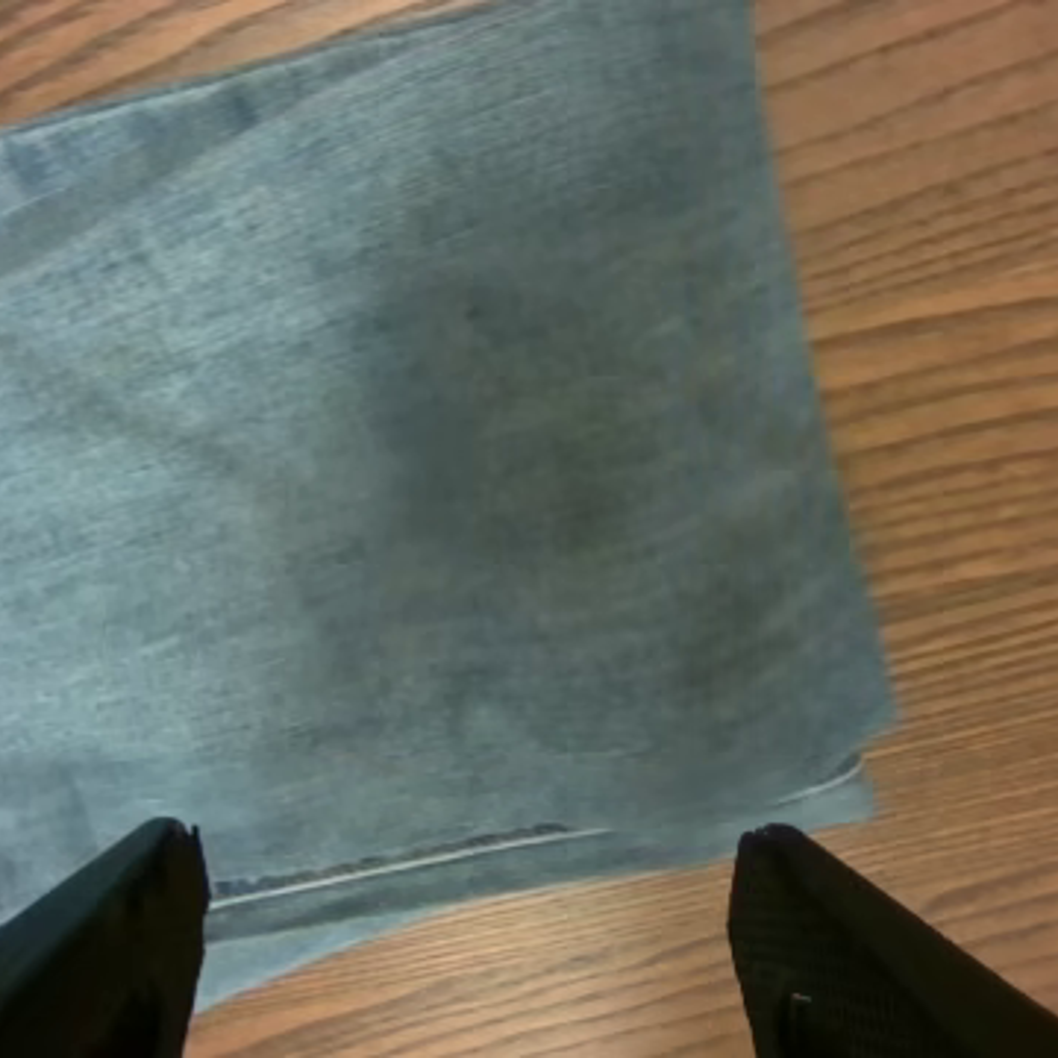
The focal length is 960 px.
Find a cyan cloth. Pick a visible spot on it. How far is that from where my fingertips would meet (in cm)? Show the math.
Where the fingertips would meet: at (462, 875), depth ≈ 9.5 cm
Cyan cloth: at (189, 459), depth ≈ 22.7 cm
Forward = object depth − fingertip depth = 22.7 − 9.5 = 13.2 cm
Right of the fingertips ≈ -6.5 cm
Down from the fingertips ≈ -5.0 cm
Distance = √(forward² + right² + down²) = √(13.2² + (-6.5)² + (-5.0)²) = 15.5 cm
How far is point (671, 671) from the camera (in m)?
0.24
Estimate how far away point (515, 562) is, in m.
0.23
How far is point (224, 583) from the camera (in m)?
0.24
